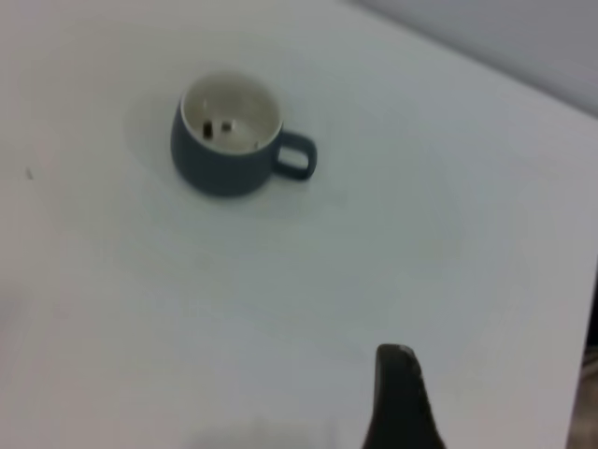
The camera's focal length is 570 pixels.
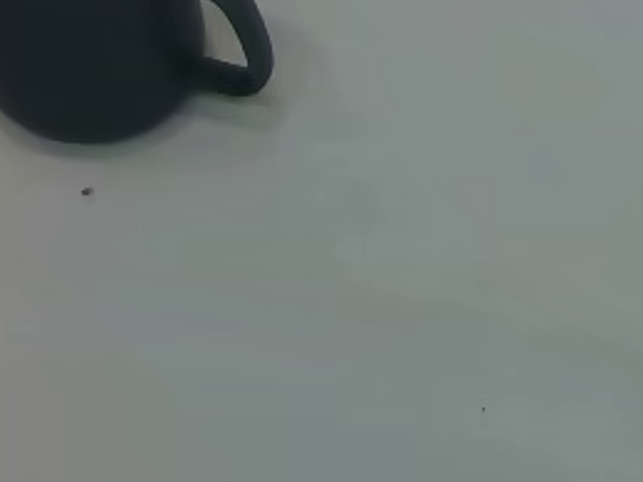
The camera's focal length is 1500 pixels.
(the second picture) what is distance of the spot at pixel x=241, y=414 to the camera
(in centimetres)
54.5 cm.
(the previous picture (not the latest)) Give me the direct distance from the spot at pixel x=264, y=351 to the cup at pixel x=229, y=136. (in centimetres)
About 19.2 cm.
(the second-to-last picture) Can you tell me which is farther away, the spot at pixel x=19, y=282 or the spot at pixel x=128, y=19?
The spot at pixel x=128, y=19 is further away.
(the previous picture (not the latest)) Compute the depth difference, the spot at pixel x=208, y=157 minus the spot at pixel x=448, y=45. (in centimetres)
About -21.3 cm.
